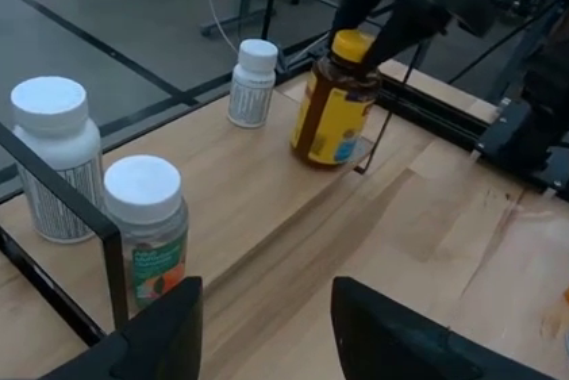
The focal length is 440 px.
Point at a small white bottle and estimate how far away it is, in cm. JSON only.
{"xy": [252, 85], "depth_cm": 50.3}
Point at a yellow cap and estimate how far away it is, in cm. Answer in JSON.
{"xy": [352, 43], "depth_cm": 41.7}
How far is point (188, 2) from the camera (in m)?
3.419
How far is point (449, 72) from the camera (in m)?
2.931
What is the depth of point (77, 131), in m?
0.322
